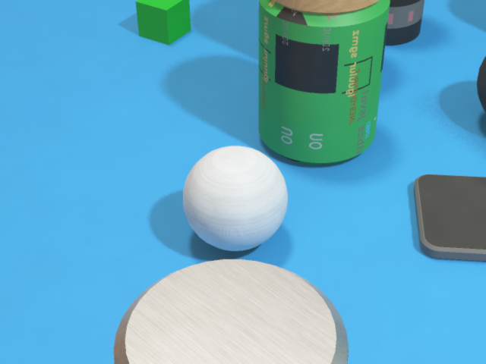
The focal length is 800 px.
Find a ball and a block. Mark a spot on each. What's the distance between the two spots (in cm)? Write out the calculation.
Ball: at (235, 198), depth ~ 40.6 cm
Block: at (163, 20), depth ~ 62.0 cm
Difference in the image plane ~ 14.5 cm
Depth difference = 62.0 - 40.6 = 21.4 cm
Straight-line distance = sqrt(difference in the image plane**2 + depth difference**2) = sqrt(14.5**2 + 21.4**2) = 25.8 cm
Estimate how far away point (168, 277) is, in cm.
27.1
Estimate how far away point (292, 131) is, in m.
0.49
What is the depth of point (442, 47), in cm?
62.5
